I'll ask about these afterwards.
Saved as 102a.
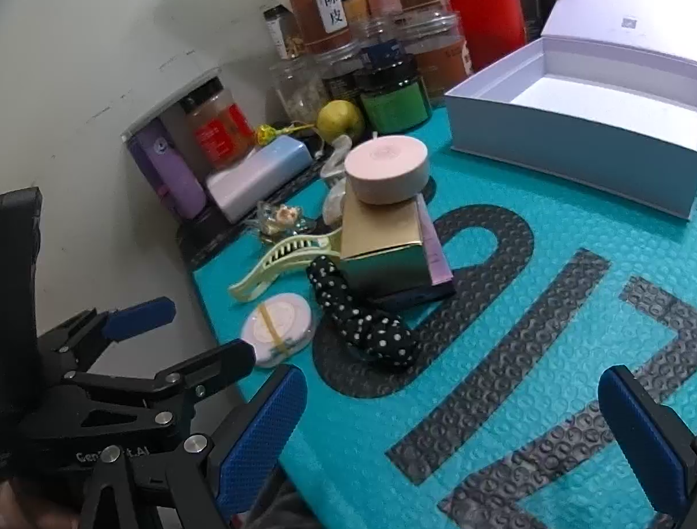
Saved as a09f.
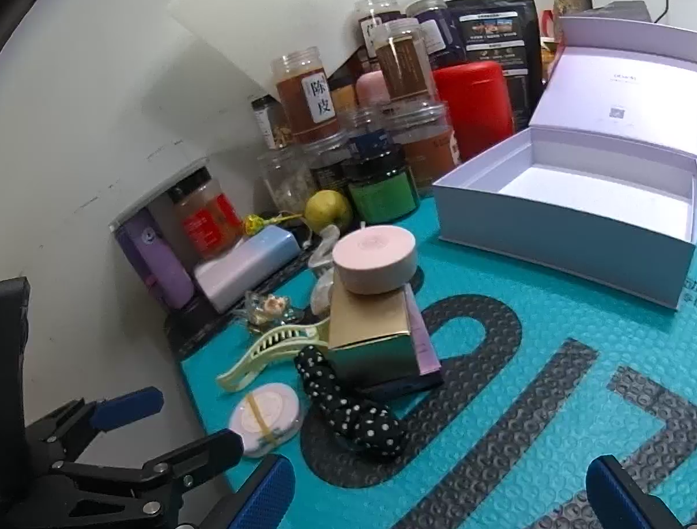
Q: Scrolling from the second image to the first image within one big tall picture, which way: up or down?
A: Down
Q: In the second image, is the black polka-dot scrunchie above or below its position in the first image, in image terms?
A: Below
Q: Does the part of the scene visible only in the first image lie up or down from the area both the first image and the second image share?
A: Down
